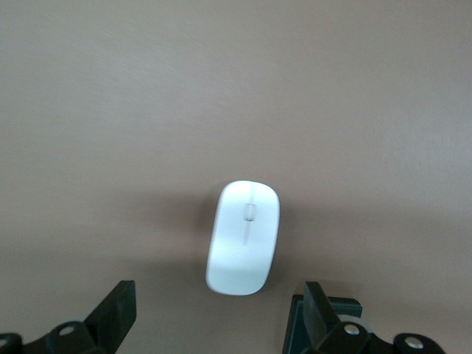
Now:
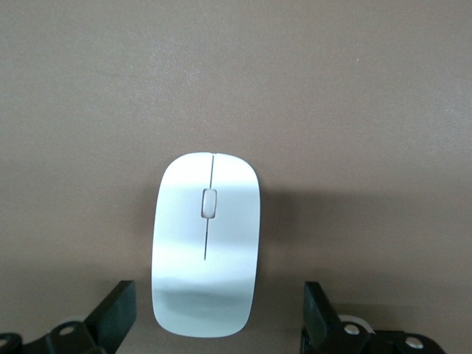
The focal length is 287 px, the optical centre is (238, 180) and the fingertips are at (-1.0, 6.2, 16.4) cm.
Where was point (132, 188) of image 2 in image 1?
[198, 199]
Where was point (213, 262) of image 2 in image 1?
[248, 248]
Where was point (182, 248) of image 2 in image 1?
[231, 238]
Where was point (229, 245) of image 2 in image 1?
[259, 238]
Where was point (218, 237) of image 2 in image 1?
[254, 232]
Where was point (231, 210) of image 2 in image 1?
[262, 217]
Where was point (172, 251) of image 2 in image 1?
[225, 240]
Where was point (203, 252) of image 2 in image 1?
[243, 241]
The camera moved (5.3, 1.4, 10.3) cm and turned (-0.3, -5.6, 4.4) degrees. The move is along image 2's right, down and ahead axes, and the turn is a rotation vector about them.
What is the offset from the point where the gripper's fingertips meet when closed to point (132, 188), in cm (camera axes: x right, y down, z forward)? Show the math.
Match in image 1: (198, 199)
Lens distortion: small
Corrected for the turn = (198, 199) rotated by (0.3, 5.6, -4.4) degrees = (228, 199)
Shift in x = 228 - 132 = 96 px
Pixels from centre = 228 - 238 = -10 px
Depth = (focal length * move right - pixels from centre * move ahead) / shift = (287 * 5.3 - (-10) * 10.3) / 96 = (1521.1 - (-103)) / 96 = 1624.1 / 96 = 16.9 cm
Right of the camera = (x - centre x) * depth / focal length = (132 - 238) * 16.9 / 287 = -6.2 cm
Down from the camera = (y - centre y) * depth / focal length = (188 - 180) * 16.9 / 287 = 0.5 cm
Offset = (right, down, depth) - fingertips = (-6.2, 0.5, 16.9) - (-1.0, 6.2, 16.4) = (-5.2, -5.7, 0.5) cm
Would closing now pinch that exact spot? no
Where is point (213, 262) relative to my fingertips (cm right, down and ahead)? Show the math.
Match in image 1: (248, 248)
Lens distortion: small
Corrected for the turn = (248, 248) rotated by (0.3, 5.6, -4.4) degrees = (281, 245)
Shift in x = 281 - 213 = 68 px
Pixels from centre = 281 - 238 = 43 px
Depth = (focal length * move right - pixels from centre * move ahead) / shift = (287 * 5.3 - 43 * 10.3) / 68 = (1521.1 - 442.9) / 68 = 1078.2 / 68 = 15.9 cm
Right of the camera = (x - centre x) * depth / focal length = (213 - 238) * 15.9 / 287 = -1.4 cm
Down from the camera = (y - centre y) * depth / focal length = (262 - 180) * 15.9 / 287 = 4.5 cm
Offset = (right, down, depth) - fingertips = (-1.4, 4.5, 15.9) - (-1.0, 6.2, 16.4) = (-0.4, -1.7, -0.5) cm
Would closing now pinch that exact spot? maybe
